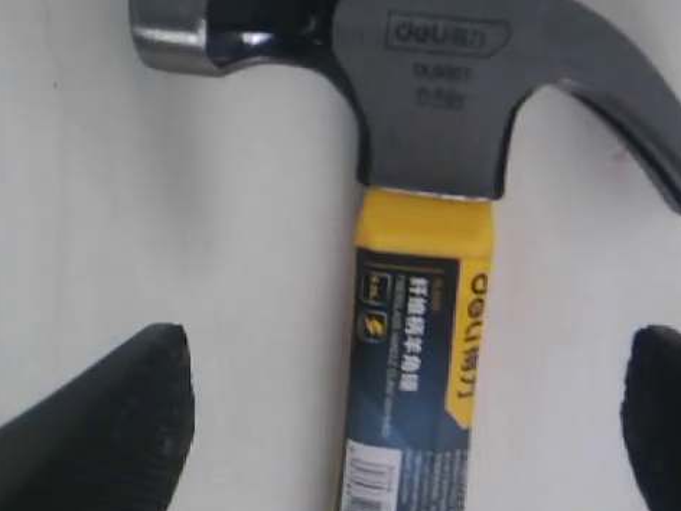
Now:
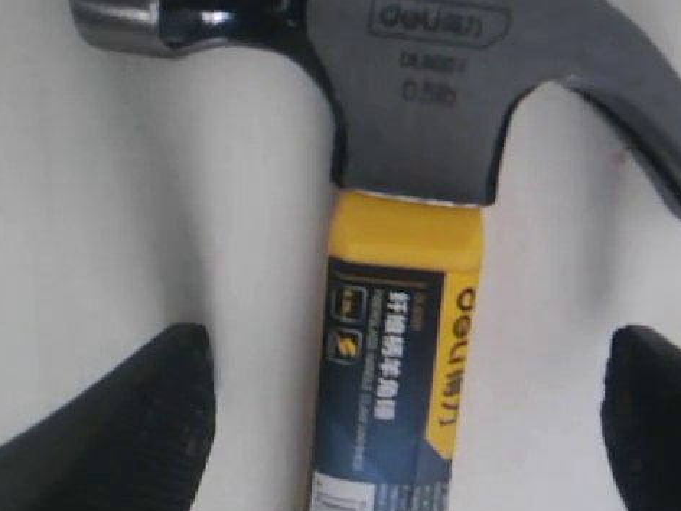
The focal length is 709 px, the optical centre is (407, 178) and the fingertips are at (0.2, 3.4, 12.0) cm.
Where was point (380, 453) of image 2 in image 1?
[405, 423]
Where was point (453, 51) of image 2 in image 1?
[460, 61]
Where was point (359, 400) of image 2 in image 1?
[387, 374]
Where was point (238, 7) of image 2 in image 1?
[273, 29]
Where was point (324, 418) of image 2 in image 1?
[356, 391]
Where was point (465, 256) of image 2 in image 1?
[477, 244]
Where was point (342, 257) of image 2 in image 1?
[369, 247]
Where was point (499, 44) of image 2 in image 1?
[501, 53]
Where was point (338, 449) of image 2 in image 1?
[368, 419]
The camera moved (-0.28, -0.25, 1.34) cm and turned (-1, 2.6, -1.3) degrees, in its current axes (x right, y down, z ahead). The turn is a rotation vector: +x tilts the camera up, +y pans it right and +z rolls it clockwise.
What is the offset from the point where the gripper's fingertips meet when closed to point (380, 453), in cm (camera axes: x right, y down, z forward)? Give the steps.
Match in image 1: (405, 423)
Lens distortion: small
With the camera's turn undone = (405, 423) rotated by (1, -2.6, 1.3) degrees = (368, 409)
Disparity in y = 409 - 453 = -44 px
Pixels from centre = 409 - 178 = 231 px
Depth = (focal length · move down - pixels from centre · move ahead) / disparity = (709 · (-0.25) - 231 · 1.34) / (-44) = (-177.25 - 309.54) / (-44) = -486.79 / (-44) = 11.1 cm
Right of the camera = (x - centre x) · depth / focal length = (380 - 407) · 11.1 / 709 = -0.4 cm
Down from the camera = (y - centre y) · depth / focal length = (453 - 178) · 11.1 / 709 = 4.3 cm
Offset = (right, down, depth) - fingertips = (-0.4, 4.3, 11.1) - (0.2, 3.4, 12.0) = (-0.6, 0.9, -0.9) cm
Would closing now pinch that exact spot? yes
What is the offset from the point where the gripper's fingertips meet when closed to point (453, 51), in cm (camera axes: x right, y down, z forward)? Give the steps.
Match in image 1: (460, 61)
Lens distortion: small, but the parallax is too slight for a reliable depth
Depth ≈ 10.7 cm
Right of the camera = (x - centre x) · depth / focal length = (453 - 407) · 10.7 / 709 = 0.7 cm
Down from the camera = (y - centre y) · depth / focal length = (51 - 178) · 10.7 / 709 = -1.9 cm
Offset = (right, down, depth) - fingertips = (0.7, -1.9, 10.7) - (0.2, 3.4, 12.0) = (0.5, -5.3, -1.3) cm
Would closing now pinch that exact spot? no
